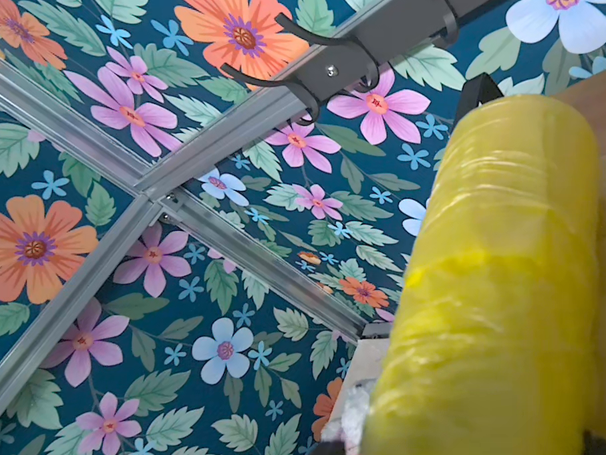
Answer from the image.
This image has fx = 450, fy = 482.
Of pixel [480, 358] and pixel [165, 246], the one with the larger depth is pixel [165, 246].
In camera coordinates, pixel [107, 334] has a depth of sixty-nine centimetres.
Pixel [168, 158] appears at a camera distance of sixty-one centimetres.
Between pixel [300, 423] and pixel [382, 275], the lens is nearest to pixel [382, 275].
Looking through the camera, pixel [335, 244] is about sixty-six centimetres away.
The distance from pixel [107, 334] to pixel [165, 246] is twelve centimetres.
